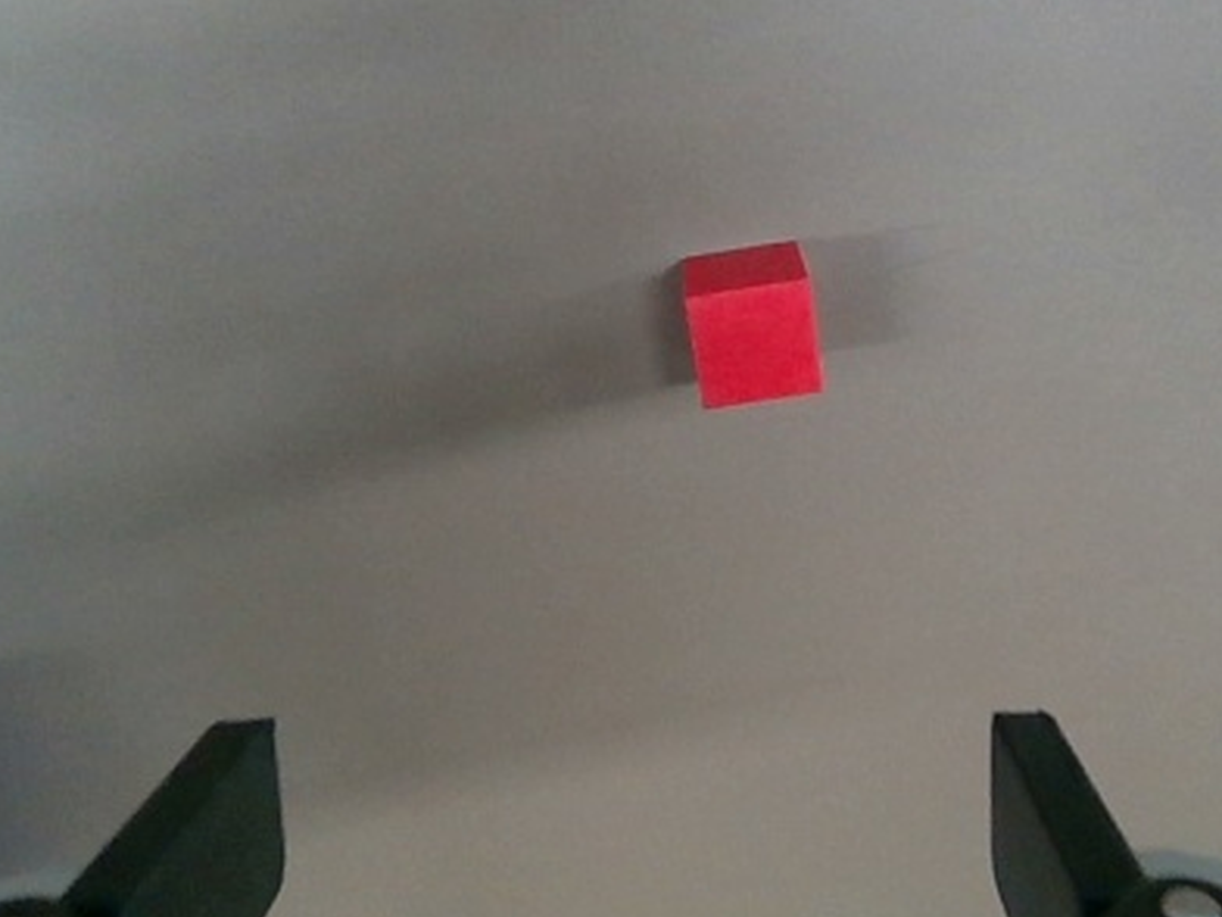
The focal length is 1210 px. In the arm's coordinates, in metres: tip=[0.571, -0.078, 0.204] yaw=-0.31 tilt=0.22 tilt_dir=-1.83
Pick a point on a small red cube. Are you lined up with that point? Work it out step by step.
Small red cube: at (749, 300)
Spot straight below the gripper: (664, 262)
Error right in the picture: about 0.024 m
Error up in the picture: about -0.002 m
Picture right, in the arm's axes = (cos(yaw), sin(yaw)) = (cos(-0.31), sin(-0.31)) = (0.952, -0.305)
Picture up, in the arm's axes = (-sin(yaw), cos(yaw)) = (0.305, 0.952)
Move = error right * picture right + error up * picture up = 0.024 * (0.952, -0.305) + (-0.002) * (0.305, 0.952) = (0.022, -0.009) m
Goal = tip + move = (0.571, -0.078) + (0.022, -0.009) = (0.593, -0.087) m
Length of the move = sqrt(0.022^2 + (-0.009)^2) = 0.024 m
Lined up (within 0.02 m)? 0.024 >= 0.02, so no
